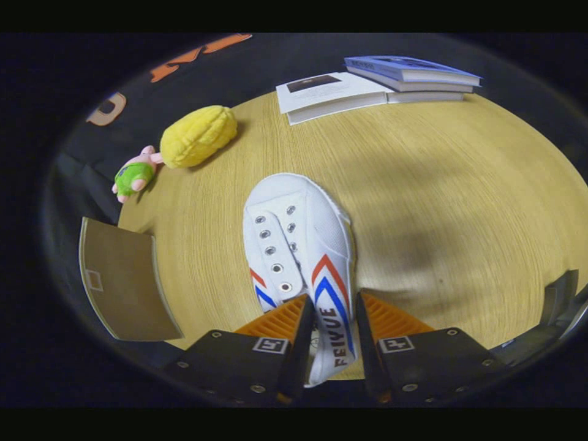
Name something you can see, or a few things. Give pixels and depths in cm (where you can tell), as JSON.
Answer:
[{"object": "white shoe", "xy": [295, 239], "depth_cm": 14.5}, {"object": "small green toy", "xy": [133, 177]}, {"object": "yellow plush", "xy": [198, 136], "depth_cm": 25.6}]

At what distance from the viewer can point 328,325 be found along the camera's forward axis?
0.114 metres

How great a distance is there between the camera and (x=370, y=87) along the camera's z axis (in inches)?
8.95

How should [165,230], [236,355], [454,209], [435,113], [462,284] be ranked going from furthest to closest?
[165,230] > [435,113] > [454,209] > [462,284] > [236,355]

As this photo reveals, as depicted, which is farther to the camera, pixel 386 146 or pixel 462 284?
pixel 386 146

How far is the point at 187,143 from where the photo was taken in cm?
25.7

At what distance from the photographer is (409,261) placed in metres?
0.139

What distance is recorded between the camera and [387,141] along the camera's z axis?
196mm

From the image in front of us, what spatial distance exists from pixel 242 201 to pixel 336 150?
0.130 metres

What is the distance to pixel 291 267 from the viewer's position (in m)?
0.138

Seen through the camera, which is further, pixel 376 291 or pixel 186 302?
pixel 186 302

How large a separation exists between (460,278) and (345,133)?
8.76 inches

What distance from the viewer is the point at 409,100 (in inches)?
8.70

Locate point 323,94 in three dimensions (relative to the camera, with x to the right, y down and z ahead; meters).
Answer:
(0.033, -0.223, 0.250)

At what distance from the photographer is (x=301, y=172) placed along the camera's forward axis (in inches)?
8.66

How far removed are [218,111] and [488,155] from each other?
0.375m

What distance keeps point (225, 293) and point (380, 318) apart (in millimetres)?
168

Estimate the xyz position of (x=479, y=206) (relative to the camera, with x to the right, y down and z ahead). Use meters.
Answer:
(0.171, -0.019, 0.129)
